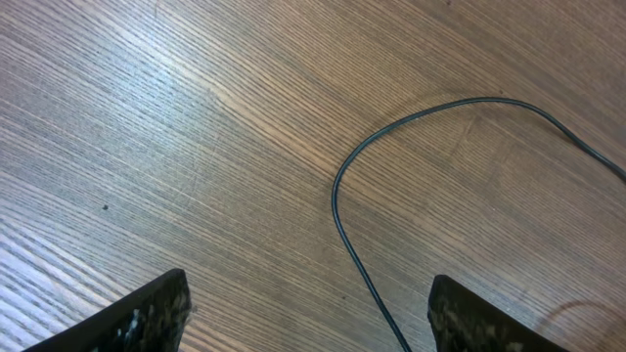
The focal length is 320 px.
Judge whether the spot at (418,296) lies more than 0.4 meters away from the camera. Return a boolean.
False
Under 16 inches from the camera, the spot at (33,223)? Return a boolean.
True
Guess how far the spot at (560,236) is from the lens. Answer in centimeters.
Looks like 24.2 centimeters.
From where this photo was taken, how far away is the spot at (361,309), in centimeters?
Somewhere near 21.4 centimeters.
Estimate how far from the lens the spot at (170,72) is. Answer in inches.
The spot at (170,72) sits about 7.8 inches away.
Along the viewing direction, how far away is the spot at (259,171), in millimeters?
Close to 206 millimeters.
